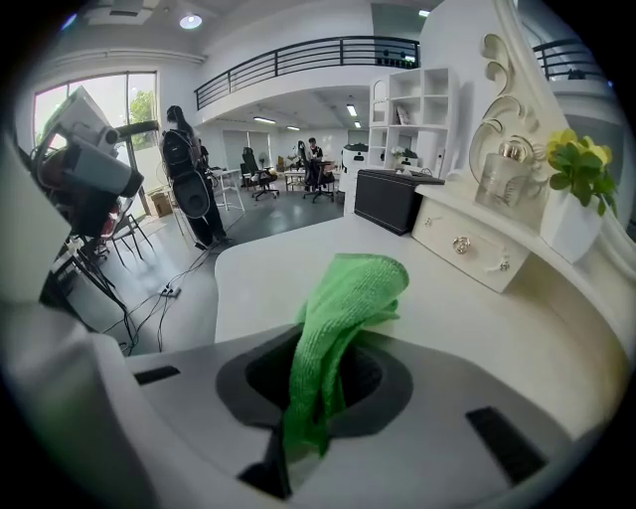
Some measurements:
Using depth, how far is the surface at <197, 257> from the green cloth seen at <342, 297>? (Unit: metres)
~2.01m
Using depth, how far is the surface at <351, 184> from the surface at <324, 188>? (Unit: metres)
~1.61m
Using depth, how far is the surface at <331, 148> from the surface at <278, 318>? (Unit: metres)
~5.72m
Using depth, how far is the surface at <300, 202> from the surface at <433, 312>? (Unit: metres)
~2.96m
